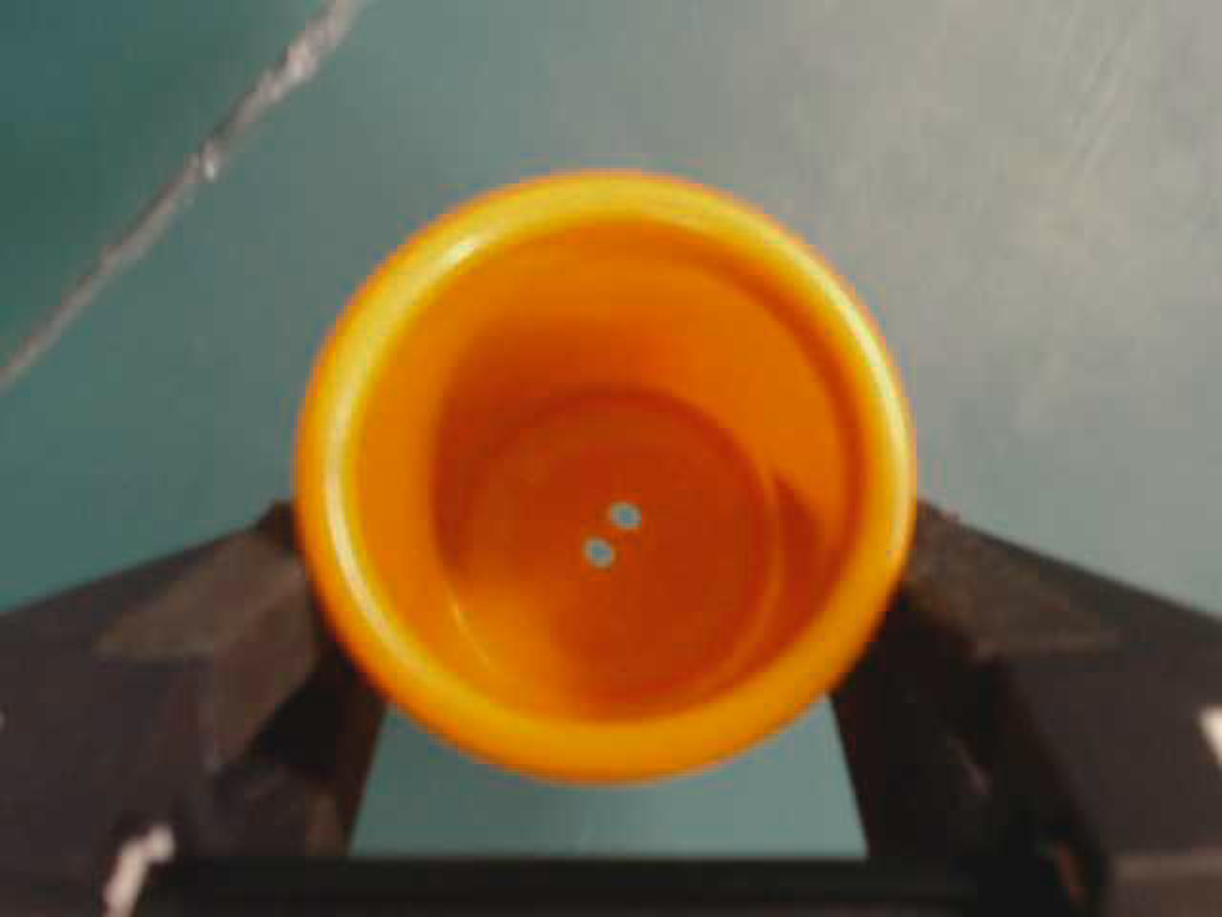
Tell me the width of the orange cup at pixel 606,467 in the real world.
5.6 centimetres.
